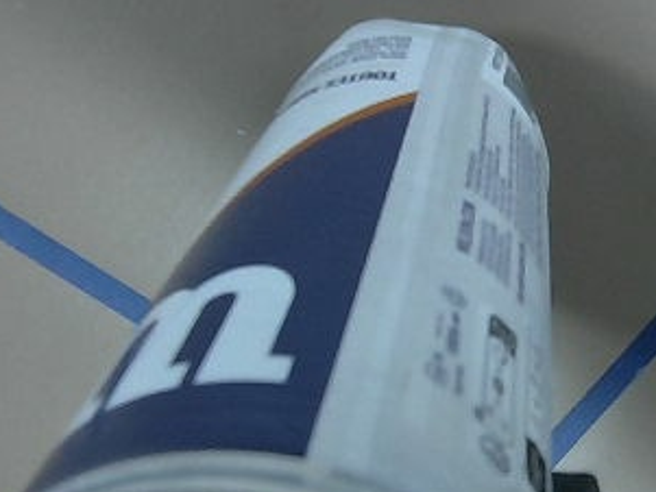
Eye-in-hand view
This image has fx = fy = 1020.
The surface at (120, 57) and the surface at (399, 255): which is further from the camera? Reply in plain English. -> The surface at (120, 57) is the farther one.
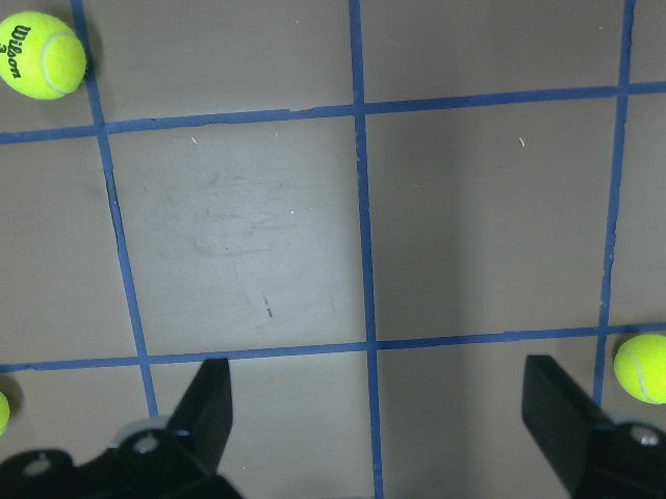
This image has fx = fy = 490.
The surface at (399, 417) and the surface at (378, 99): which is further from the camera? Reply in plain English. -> The surface at (399, 417) is the farther one.
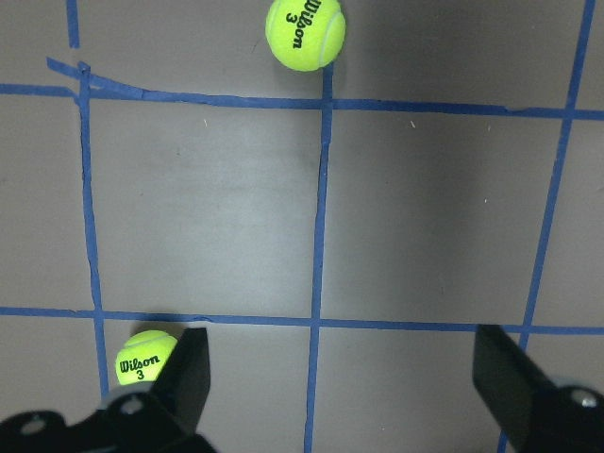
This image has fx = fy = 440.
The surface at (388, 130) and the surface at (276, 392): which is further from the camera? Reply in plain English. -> The surface at (276, 392) is the farther one.
